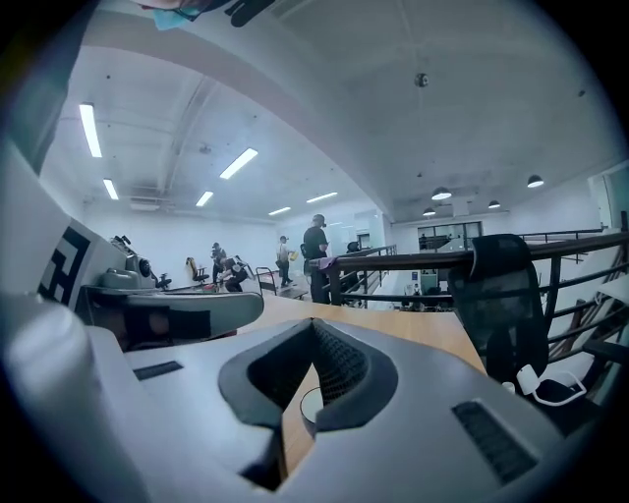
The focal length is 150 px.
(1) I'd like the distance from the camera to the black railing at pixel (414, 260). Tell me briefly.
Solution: 68 cm or so.
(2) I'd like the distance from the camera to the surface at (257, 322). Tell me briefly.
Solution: 67 cm or so.
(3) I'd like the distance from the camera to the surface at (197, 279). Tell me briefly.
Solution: 410 cm or so.
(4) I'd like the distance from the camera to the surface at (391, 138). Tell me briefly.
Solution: 222 cm or so.
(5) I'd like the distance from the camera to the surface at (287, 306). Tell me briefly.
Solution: 88 cm or so.
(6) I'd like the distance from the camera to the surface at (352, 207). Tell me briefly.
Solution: 511 cm or so.
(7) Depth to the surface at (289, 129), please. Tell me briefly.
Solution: It's 242 cm away.
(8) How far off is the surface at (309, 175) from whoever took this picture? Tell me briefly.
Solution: 412 cm or so.
